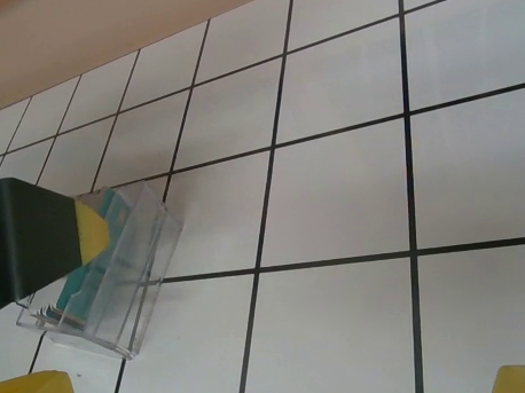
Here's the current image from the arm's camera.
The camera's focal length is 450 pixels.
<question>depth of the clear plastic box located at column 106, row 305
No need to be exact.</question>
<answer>291 millimeters</answer>
